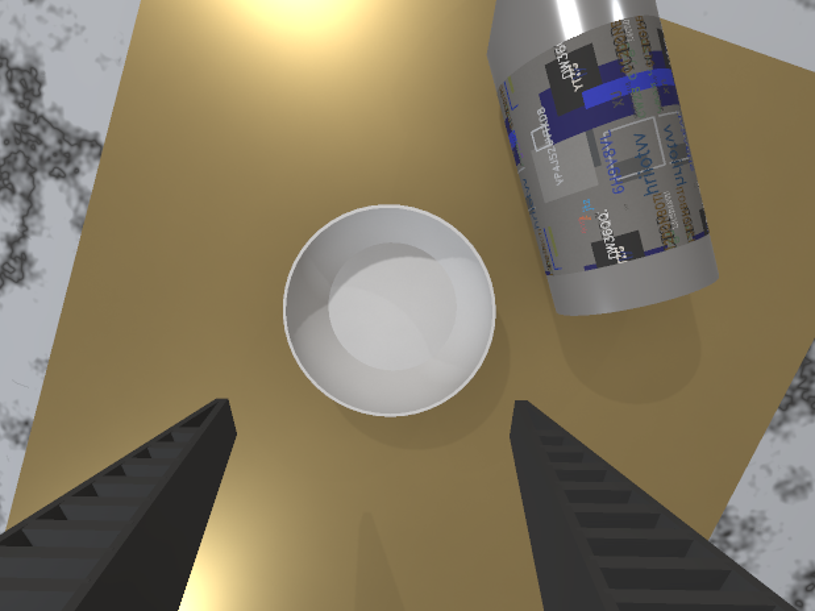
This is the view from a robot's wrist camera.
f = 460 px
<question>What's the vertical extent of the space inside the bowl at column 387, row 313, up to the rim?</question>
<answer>Approx. 2 centimetres.</answer>
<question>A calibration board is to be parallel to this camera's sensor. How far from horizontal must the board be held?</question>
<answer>Approx. 7 degrees.</answer>
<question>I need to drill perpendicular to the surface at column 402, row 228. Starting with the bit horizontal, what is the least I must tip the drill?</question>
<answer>Approx. 39 degrees.</answer>
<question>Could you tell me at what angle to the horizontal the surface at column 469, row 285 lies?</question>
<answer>Approx. 52 degrees.</answer>
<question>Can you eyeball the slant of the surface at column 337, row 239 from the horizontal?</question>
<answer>Approx. 58 degrees.</answer>
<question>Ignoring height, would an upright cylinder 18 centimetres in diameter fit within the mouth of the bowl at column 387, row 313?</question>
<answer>No.</answer>
